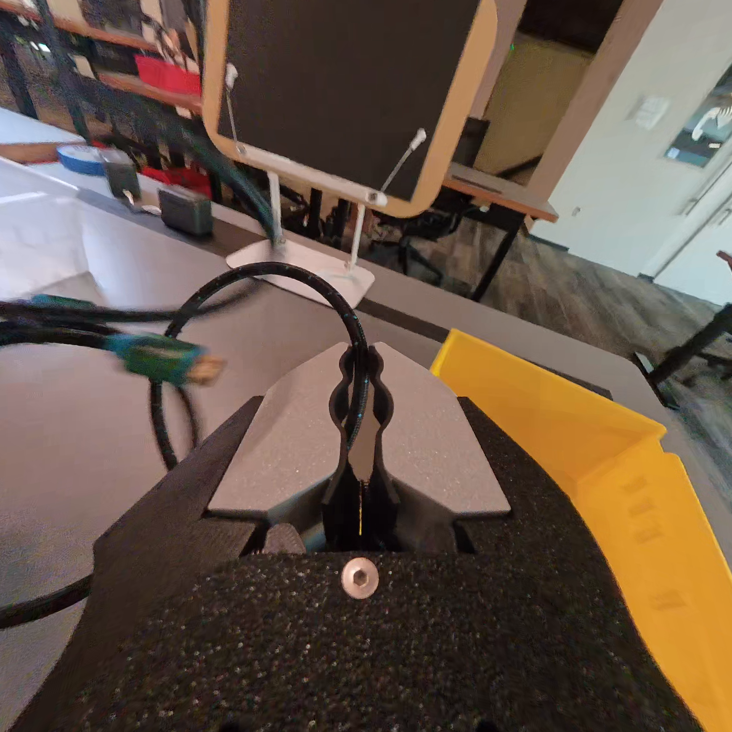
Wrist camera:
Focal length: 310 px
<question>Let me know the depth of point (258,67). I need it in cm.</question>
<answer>38.3 cm.</answer>
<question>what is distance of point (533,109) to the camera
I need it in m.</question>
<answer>4.969 m.</answer>
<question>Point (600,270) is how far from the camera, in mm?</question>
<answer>3774 mm.</answer>
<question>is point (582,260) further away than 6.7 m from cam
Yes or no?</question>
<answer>No.</answer>
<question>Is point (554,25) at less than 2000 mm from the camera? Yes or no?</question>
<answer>No.</answer>
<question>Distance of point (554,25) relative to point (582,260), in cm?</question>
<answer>368.9 cm.</answer>
